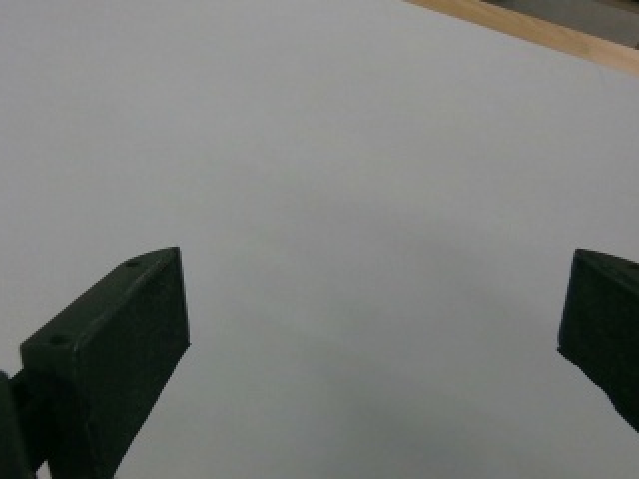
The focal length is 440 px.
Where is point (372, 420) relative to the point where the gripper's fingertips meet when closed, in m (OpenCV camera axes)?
(0.004, 0.051, 0.025)

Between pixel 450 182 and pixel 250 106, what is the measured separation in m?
0.11

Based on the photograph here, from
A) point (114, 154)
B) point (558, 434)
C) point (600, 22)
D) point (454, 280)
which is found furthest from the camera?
point (600, 22)

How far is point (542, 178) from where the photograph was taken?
8.43 inches

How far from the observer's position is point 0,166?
0.611 ft

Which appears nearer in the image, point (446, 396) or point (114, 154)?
point (446, 396)

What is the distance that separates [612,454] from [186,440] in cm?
13.5

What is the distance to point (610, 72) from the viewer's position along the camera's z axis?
0.29 m

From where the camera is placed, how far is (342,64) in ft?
0.85

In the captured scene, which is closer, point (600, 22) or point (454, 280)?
point (454, 280)

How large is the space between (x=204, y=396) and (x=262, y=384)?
0.02 metres

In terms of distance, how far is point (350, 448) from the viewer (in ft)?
0.43

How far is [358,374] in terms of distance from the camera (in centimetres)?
14.6

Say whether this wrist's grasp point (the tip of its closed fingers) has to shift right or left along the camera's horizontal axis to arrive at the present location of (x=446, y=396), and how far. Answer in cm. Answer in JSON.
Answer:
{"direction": "right", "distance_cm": 3.0}

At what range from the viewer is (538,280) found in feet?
0.58

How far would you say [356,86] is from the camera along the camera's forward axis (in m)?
0.25

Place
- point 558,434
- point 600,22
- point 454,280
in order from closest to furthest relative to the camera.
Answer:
point 558,434, point 454,280, point 600,22

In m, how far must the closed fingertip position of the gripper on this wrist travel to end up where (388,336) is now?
0.05

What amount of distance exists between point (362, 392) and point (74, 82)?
0.21 meters

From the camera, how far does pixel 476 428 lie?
0.14m

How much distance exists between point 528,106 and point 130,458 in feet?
0.85

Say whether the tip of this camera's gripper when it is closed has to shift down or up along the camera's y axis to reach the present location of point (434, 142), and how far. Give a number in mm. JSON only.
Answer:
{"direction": "up", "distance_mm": 57}

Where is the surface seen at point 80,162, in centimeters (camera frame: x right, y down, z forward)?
(-10.4, -3.3, 19.1)

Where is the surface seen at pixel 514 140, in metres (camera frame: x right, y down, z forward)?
(0.105, -0.054, 0.230)

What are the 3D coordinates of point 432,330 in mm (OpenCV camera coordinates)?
(42, 33, 158)

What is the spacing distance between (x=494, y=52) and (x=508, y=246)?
167mm

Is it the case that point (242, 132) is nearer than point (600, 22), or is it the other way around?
point (242, 132)
